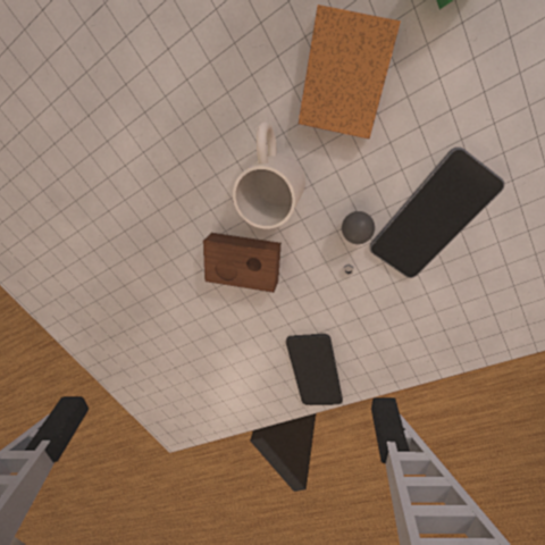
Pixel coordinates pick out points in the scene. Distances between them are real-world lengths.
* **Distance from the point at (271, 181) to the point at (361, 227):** 0.122 m
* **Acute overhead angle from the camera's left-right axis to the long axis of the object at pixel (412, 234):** 59 deg
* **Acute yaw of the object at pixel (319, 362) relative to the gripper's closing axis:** 79 deg
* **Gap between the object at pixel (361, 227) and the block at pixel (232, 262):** 0.084 m
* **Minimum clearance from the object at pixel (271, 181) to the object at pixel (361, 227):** 0.057 m
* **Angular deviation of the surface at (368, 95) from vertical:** 90 deg
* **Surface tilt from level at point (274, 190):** 0 deg
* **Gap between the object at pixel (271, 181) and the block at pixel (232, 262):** 0.049 m
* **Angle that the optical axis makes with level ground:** 59 deg
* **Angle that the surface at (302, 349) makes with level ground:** 0 deg
